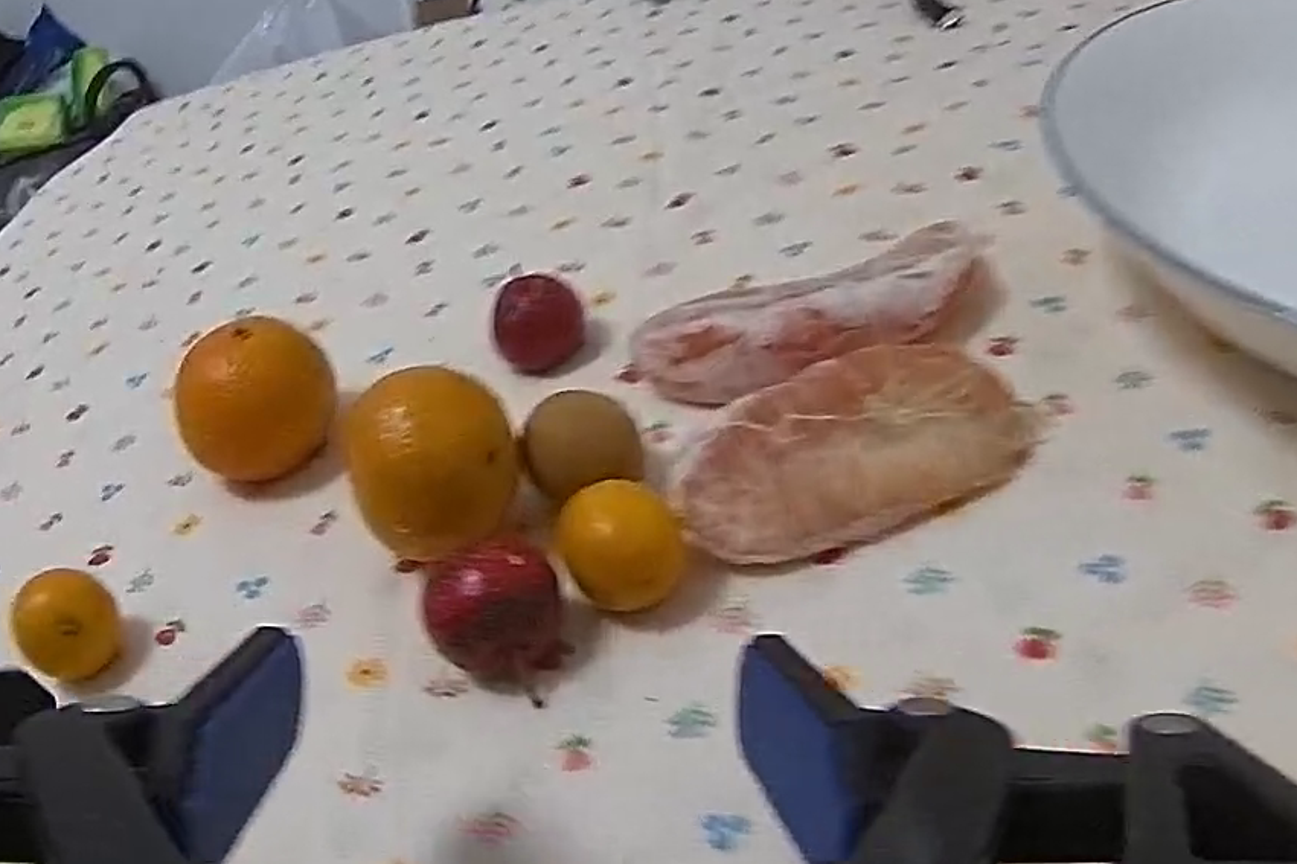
- Horizontally, relative to the peeled pomelo wedge at (877,436), is the yellowish fruit at (427,442) left or right in the picture?
- left
- From this view, does the peeled pomelo wedge at (877,436) appear wider than 0.57 inches?
- yes
